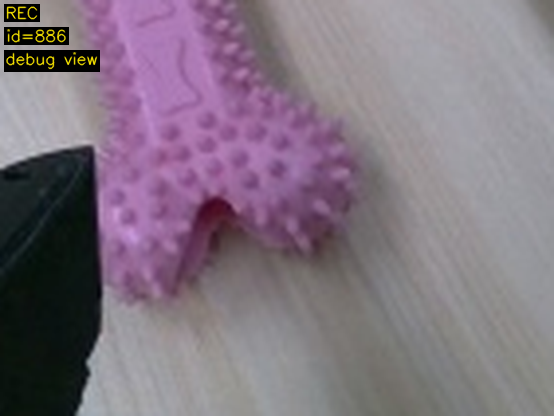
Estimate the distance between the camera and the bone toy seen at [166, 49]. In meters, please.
0.168 metres.
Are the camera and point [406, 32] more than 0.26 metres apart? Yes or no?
No.
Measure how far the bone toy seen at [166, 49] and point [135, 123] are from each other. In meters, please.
0.016 metres.
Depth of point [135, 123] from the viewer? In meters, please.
0.166 metres.
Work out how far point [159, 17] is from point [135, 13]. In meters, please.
0.005 metres.
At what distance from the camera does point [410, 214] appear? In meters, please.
0.182 metres.
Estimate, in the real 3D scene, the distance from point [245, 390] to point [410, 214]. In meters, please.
0.050 metres.
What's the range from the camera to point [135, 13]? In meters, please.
0.171 metres.
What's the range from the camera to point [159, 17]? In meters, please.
0.170 metres.
